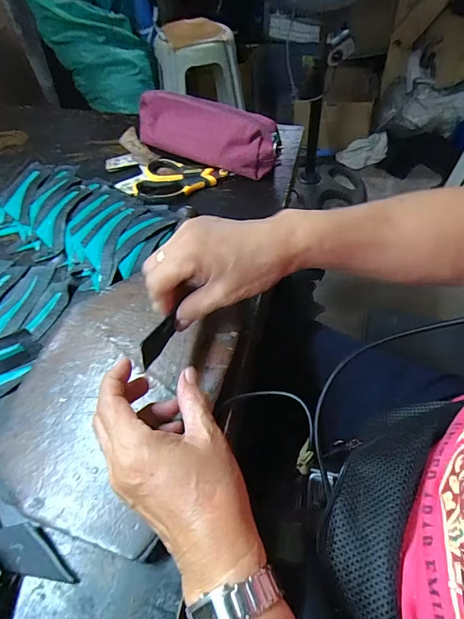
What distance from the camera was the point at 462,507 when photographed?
20.3 centimetres

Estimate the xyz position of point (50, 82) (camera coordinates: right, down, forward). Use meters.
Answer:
(-0.892, -1.120, 1.899)

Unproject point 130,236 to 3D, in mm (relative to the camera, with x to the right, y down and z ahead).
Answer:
(-118, -85, 446)

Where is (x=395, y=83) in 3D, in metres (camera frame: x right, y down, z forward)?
(0.671, -0.929, 1.530)

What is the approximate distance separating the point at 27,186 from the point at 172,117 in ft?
0.736

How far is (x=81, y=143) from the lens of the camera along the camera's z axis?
0.615 m

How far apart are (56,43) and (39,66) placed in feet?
1.159

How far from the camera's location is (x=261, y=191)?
510 millimetres

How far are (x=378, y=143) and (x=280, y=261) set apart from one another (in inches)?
65.12

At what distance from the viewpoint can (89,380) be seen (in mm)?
339

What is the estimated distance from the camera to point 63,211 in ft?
1.585

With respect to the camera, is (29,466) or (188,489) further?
(29,466)

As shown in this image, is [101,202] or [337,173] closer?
[101,202]

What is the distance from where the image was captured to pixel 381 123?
5.333 ft

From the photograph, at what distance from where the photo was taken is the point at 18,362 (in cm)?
37.6

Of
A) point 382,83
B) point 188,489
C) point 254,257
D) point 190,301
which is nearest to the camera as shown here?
point 188,489

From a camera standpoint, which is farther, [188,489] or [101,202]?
[101,202]

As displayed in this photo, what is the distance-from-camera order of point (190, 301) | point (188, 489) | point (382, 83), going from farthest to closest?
point (382, 83), point (190, 301), point (188, 489)

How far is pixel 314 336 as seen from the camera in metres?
0.517

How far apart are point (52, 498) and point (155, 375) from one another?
115 mm

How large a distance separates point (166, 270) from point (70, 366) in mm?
141

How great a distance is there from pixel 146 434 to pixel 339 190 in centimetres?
151.8

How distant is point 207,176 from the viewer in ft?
1.701
